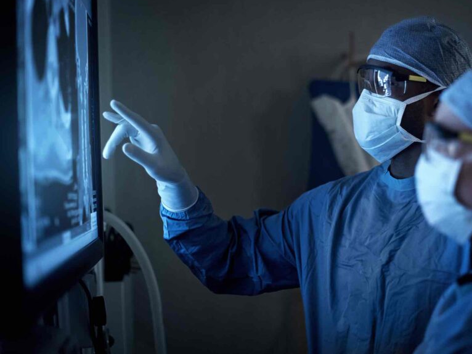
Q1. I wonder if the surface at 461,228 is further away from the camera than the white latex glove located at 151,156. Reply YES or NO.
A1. NO.

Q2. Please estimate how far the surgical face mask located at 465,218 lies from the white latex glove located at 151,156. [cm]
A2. Approx. 59.4 centimetres.

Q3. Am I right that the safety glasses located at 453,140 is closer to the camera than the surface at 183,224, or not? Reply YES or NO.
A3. YES.

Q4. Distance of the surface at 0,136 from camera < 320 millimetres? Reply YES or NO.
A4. NO.

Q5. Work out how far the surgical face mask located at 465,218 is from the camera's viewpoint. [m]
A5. Approx. 0.995 metres.

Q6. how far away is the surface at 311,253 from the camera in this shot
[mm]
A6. Approx. 1394 millimetres.

